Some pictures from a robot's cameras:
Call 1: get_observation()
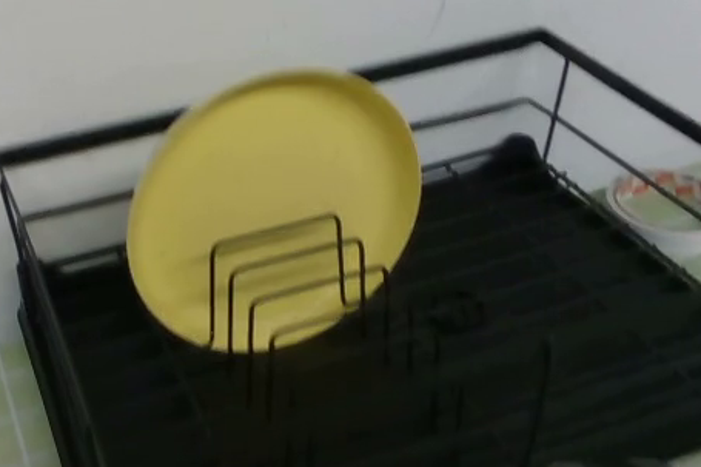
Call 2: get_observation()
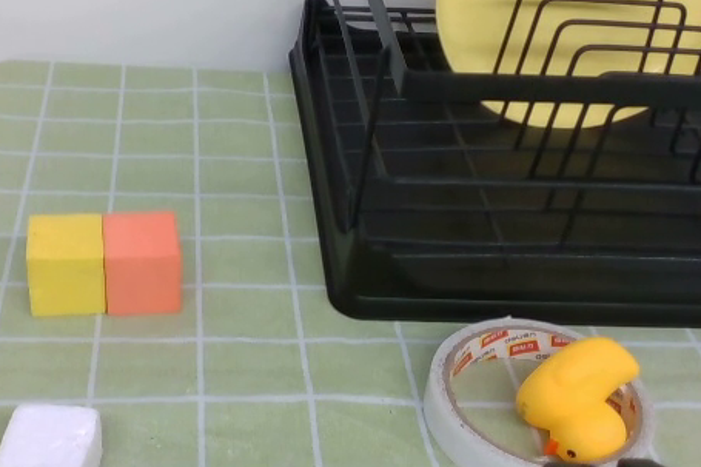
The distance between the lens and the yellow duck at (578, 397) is 39.9cm.
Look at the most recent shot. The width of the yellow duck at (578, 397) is 4.9cm.
